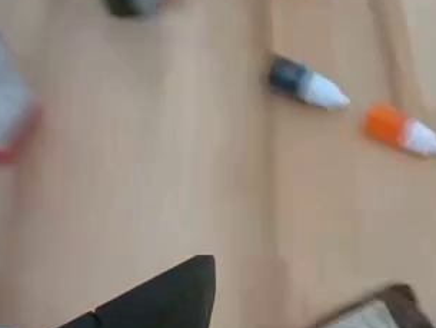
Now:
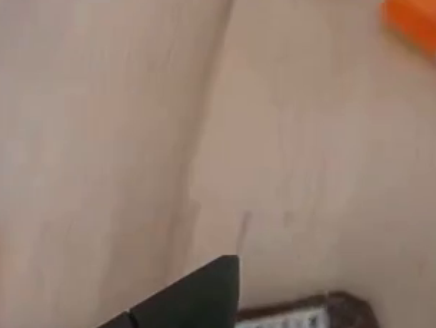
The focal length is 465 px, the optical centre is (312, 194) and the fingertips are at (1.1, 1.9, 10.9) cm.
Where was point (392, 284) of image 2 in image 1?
[417, 276]
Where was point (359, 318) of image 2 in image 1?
[409, 302]
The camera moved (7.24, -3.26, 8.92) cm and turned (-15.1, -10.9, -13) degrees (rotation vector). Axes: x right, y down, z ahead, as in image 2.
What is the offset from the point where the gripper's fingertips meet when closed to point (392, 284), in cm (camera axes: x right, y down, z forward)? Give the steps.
Match in image 1: (417, 276)
Lens distortion: small
With the camera's turn undone = (417, 276) rotated by (15.1, 10.9, 13) degrees = (504, 187)
Disparity in x = 504 - 392 = 112 px
Pixels from centre = 504 - 312 = 192 px
Depth = (focal length * move right - pixels from centre * move ahead) / disparity = (465 * 7.24 - 192 * 8.92) / 112 = (3366.6 - 1712.64) / 112 = 1653.96 / 112 = 14.8 cm
Right of the camera = (x - centre x) * depth / focal length = (392 - 312) * 14.8 / 465 = 2.5 cm
Down from the camera = (y - centre y) * depth / focal length = (284 - 194) * 14.8 / 465 = 2.9 cm
Offset = (right, down, depth) - fingertips = (2.5, 2.9, 14.8) - (1.1, 1.9, 10.9) = (1.4, 1.0, 3.9) cm
Between the fingers? no
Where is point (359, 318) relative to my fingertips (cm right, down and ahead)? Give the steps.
Match in image 1: (409, 302)
Lens distortion: small
With the camera's turn undone = (409, 302) rotated by (15.1, 10.9, 13) degrees = (487, 210)
Disparity in x = 487 - 359 = 128 px
Pixels from centre = 487 - 312 = 175 px
Depth = (focal length * move right - pixels from centre * move ahead) / disparity = (465 * 7.24 - 175 * 8.92) / 128 = (3366.6 - 1561) / 128 = 1805.6 / 128 = 14.1 cm
Right of the camera = (x - centre x) * depth / focal length = (359 - 312) * 14.1 / 465 = 1.4 cm
Down from the camera = (y - centre y) * depth / focal length = (318 - 194) * 14.1 / 465 = 3.8 cm
Offset = (right, down, depth) - fingertips = (1.4, 3.8, 14.1) - (1.1, 1.9, 10.9) = (0.3, 1.9, 3.2) cm
Between the fingers? no
